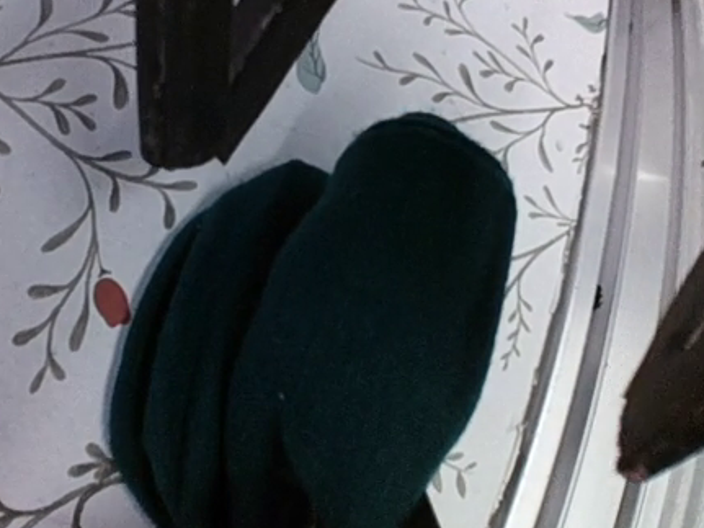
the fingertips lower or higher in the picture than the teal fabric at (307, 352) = lower
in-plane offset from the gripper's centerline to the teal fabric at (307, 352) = 0.3 inches to the left / 1.3 inches up
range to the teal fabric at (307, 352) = 3.3 inches
